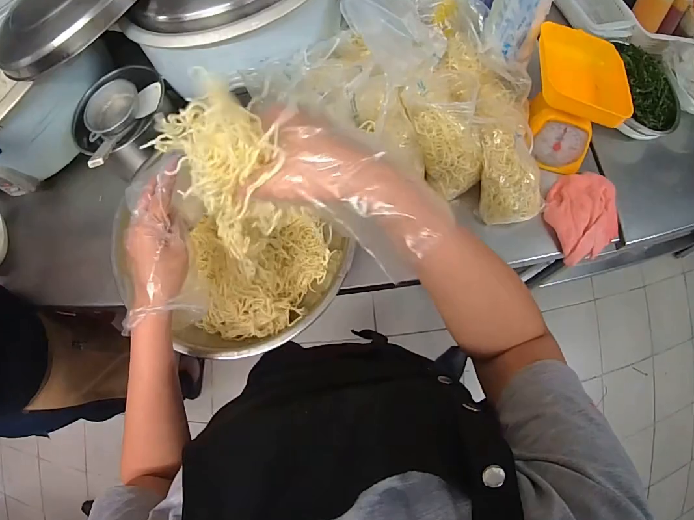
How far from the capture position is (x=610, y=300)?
58.56 inches

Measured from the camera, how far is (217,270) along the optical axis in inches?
20.81

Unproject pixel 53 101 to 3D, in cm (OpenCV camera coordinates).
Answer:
(-51.0, -27.1, 52.2)

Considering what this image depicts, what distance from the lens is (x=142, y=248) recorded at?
0.366 m

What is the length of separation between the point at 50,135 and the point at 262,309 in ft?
1.671

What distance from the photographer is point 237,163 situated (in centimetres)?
27.0

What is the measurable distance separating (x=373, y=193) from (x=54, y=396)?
710mm

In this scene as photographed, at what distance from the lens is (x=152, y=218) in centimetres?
36.5

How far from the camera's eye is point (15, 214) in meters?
0.706

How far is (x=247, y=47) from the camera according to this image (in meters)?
0.503

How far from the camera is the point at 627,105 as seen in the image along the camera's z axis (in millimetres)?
449

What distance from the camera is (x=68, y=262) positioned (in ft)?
2.736

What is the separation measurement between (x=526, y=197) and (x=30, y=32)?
83.7 cm

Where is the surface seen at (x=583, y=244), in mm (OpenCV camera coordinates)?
(404, -12, 591)

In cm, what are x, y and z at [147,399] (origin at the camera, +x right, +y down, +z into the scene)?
(-20.0, 15.3, 36.3)

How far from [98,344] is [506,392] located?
31.25 inches
